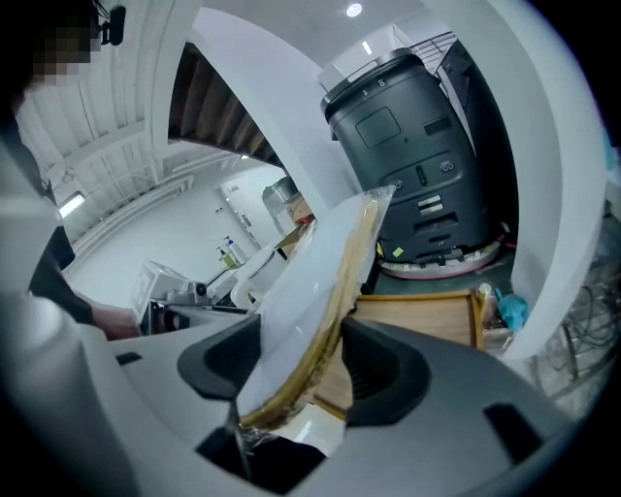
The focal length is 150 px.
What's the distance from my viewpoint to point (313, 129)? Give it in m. 0.74
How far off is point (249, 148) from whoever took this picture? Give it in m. 2.03
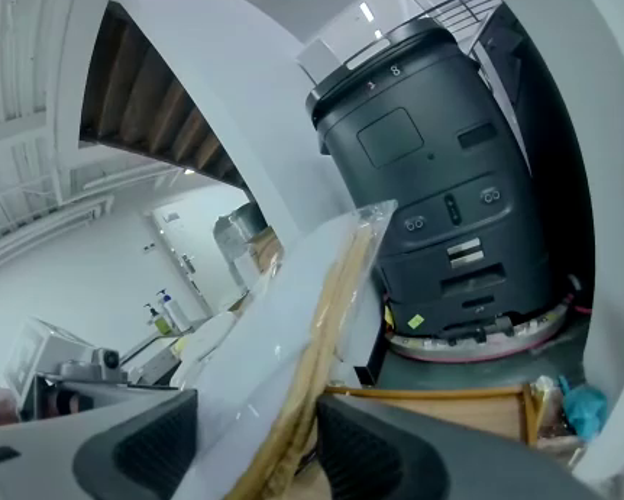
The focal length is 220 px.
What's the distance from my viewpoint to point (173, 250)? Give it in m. 2.93
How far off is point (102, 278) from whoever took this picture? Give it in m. 2.00
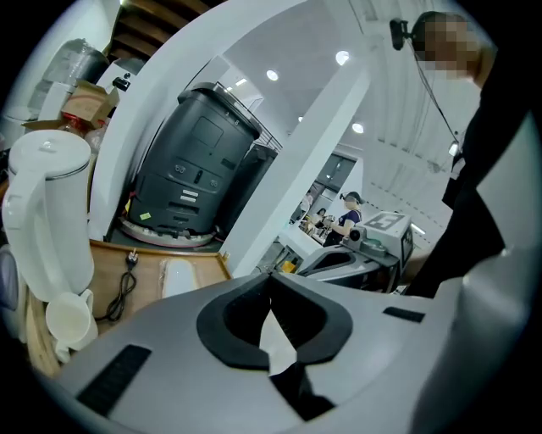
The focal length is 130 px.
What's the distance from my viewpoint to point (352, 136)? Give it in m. 4.01
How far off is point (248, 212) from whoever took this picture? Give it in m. 0.87
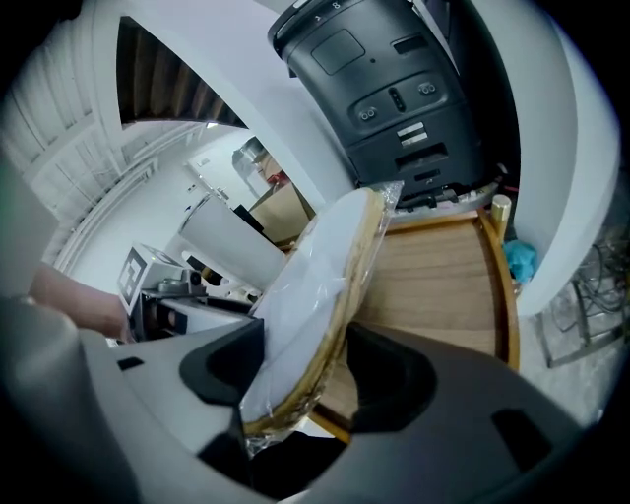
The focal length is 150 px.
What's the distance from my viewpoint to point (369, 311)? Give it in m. 0.18
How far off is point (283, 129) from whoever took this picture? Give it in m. 0.50
